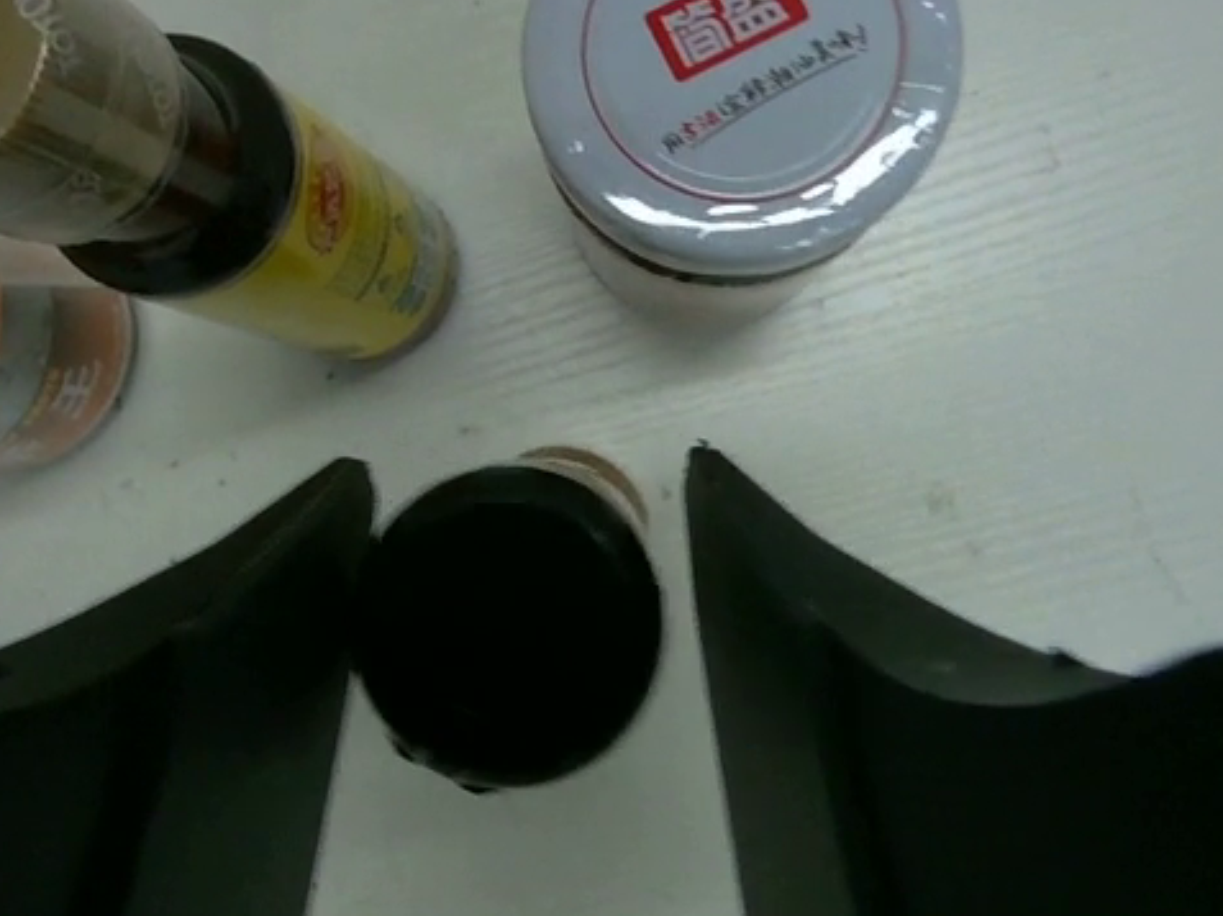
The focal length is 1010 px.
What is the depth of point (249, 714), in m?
0.09
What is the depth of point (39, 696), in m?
0.06
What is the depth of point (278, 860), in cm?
9.9
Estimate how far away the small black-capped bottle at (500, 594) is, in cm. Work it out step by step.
True span ≈ 4.0 cm
Endpoints: (479, 470), (534, 784)
Span in pixels = √((534 - 479)² + (784 - 470)²) = 319 px
Depth = focal length × true span / span in pixels = 1010 × 4.0 / 319 = 12.7 cm
